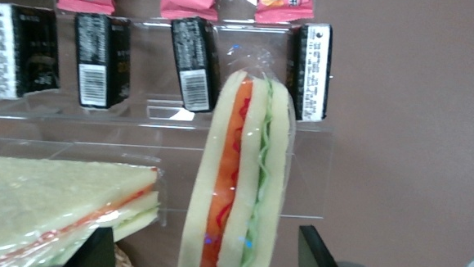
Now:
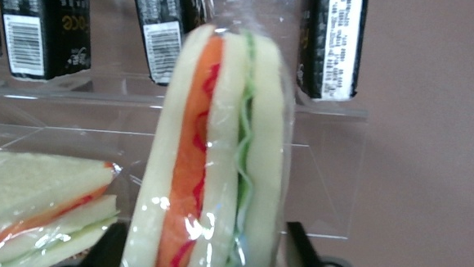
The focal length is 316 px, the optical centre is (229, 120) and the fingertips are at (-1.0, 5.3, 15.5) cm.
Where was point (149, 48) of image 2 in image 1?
[184, 87]
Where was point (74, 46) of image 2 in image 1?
[123, 83]
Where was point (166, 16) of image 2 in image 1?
[196, 66]
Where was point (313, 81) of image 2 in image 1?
[296, 108]
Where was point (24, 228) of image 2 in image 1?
[102, 213]
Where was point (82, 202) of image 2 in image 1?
[137, 196]
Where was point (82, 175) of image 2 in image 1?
[138, 177]
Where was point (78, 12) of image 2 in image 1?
[126, 59]
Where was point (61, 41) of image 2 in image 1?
[116, 80]
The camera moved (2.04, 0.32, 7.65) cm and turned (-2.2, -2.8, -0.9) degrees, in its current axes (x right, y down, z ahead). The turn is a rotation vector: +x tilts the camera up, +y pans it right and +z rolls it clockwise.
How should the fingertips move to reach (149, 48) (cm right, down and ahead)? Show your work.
Match in image 1: (184, 87)
Lens distortion: small
Without the rotation = (184, 87) rotated by (2.2, 2.8, 0.9) degrees = (200, 74)
Parallax in x = 200 - 149 = 51 px
Pixels from centre = 200 - 229 = -29 px
Depth = (focal length · move right - pixels from centre · move ahead) / parallax = (316 · 2.04 - (-29) · 7.65) / 51 = (644.64 - (-221.85)) / 51 = 866.49 / 51 = 17.0 cm
Right of the camera = (x - centre x) · depth / focal length = (149 - 229) · 17.0 / 316 = -4.3 cm
Down from the camera = (y - centre y) · depth / focal length = (48 - 120) · 17.0 / 316 = -3.9 cm
Offset = (right, down, depth) - fingertips = (-4.3, -3.9, 17.0) - (-1.0, 5.3, 15.5) = (-3.3, -9.2, 1.5) cm
Between the fingers? no
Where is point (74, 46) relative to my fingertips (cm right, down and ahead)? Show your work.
Match in image 1: (123, 83)
Lens distortion: small
Without the rotation = (123, 83) rotated by (2.2, 2.8, 0.9) degrees = (140, 70)
Parallax in x = 140 - 74 = 66 px
Pixels from centre = 140 - 229 = -89 px
Depth = (focal length · move right - pixels from centre · move ahead) / parallax = (316 · 2.04 - (-89) · 7.65) / 66 = (644.64 - (-680.85)) / 66 = 1325.49 / 66 = 20.1 cm
Right of the camera = (x - centre x) · depth / focal length = (74 - 229) · 20.1 / 316 = -9.9 cm
Down from the camera = (y - centre y) · depth / focal length = (46 - 120) · 20.1 / 316 = -4.7 cm
Offset = (right, down, depth) - fingertips = (-9.9, -4.7, 20.1) - (-1.0, 5.3, 15.5) = (-8.9, -10.0, 4.6) cm
Between the fingers? no
